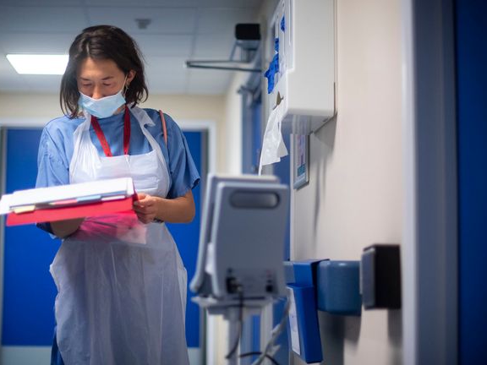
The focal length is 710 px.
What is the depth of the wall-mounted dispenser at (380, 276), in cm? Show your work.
Edge pixels: (380, 244), (380, 308)
True span ≈ 13.5 cm
Apparent span = 308 − 244 = 64 px
Distance from the camera = focal length × true span ÷ apparent span = 710 × 13.5 ÷ 64 = 149.8 cm
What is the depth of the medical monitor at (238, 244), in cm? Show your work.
Edge pixels: (235, 175), (235, 299)
True span ≈ 22.4 cm
Apparent span = 299 − 175 = 124 px
Distance from the camera = focal length × true span ÷ apparent span = 710 × 22.4 ÷ 124 = 128.3 cm
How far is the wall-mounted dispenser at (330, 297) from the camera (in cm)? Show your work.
Edge pixels: (319, 259), (319, 363)
True span ≈ 27.1 cm
Apparent span = 363 − 259 = 104 px
Distance from the camera = focal length × true span ÷ apparent span = 710 × 27.1 ÷ 104 = 185.0 cm
